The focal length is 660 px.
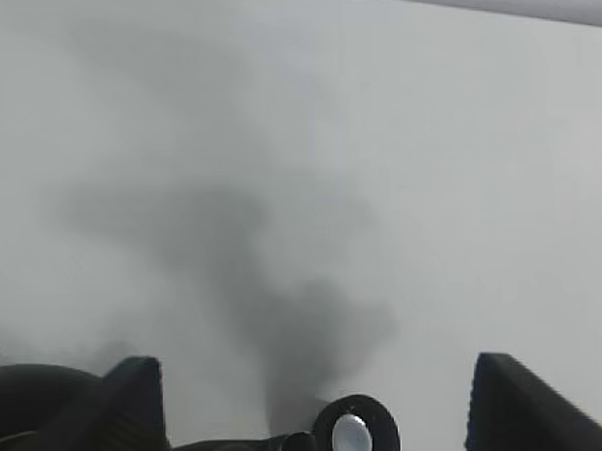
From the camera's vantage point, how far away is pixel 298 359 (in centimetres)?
40.0

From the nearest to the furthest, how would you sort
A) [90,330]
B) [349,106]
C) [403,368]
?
[90,330], [403,368], [349,106]

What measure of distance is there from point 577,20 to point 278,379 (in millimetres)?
541

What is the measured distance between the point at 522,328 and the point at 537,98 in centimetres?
24.0

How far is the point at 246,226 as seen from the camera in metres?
0.420

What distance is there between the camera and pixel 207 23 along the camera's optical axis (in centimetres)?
47.1

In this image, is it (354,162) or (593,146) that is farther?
(593,146)

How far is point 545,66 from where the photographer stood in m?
0.647

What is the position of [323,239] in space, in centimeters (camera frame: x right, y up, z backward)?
(1.5, -0.9, -44.4)

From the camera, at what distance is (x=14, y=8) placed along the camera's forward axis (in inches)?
15.94

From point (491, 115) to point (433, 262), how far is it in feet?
0.571

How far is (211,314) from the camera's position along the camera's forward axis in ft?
1.266

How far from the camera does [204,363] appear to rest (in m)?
0.373

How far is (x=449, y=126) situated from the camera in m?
0.548

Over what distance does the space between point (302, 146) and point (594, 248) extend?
0.938 feet

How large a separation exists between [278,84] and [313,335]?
7.30 inches

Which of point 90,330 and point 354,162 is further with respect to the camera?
point 354,162

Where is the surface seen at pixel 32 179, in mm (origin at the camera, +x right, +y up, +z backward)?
(-148, 25, -369)

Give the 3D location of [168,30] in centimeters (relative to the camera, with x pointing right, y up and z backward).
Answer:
(-9.0, 13.3, -45.2)

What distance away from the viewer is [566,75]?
659 millimetres

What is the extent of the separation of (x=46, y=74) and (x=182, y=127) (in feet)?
0.278

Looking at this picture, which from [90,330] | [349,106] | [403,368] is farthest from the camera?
[349,106]

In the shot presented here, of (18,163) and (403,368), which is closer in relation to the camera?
(18,163)
